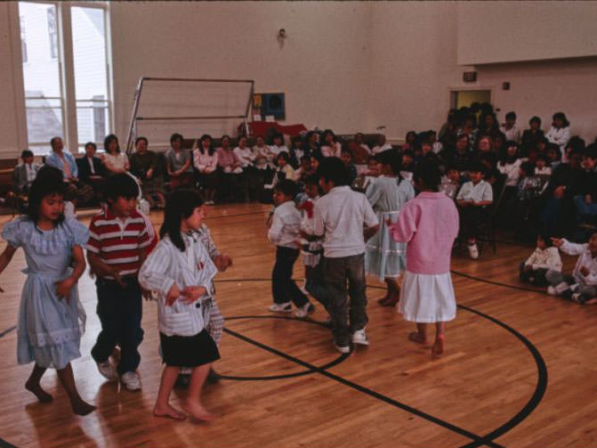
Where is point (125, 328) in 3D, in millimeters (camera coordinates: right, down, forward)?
(-979, 587, 3738)

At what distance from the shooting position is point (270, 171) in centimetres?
1196

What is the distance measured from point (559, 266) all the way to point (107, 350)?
4.23 metres

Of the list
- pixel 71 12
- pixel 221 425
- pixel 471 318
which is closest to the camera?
pixel 221 425

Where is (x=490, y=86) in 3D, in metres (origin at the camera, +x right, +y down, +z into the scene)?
(3.79, -2.70, 13.15)

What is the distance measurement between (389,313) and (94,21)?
9212 mm

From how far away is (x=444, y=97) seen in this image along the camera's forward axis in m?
14.2

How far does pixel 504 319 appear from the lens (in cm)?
514

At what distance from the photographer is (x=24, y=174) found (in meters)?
9.78

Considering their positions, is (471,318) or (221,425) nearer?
(221,425)

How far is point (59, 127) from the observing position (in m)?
11.9

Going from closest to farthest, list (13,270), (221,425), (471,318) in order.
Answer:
(221,425) → (471,318) → (13,270)

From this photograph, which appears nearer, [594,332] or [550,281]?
[594,332]

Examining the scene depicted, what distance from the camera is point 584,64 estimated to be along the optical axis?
1155 centimetres

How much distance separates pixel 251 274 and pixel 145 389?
2.73m

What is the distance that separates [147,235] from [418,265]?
1.73 m

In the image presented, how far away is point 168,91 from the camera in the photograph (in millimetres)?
12827

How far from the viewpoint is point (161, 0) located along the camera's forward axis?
12576 mm

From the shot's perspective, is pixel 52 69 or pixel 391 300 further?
pixel 52 69

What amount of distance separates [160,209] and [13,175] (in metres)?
2.29

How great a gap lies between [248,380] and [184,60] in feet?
33.5

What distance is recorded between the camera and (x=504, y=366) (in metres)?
4.17

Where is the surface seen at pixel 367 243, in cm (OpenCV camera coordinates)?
(57, 16, 547)
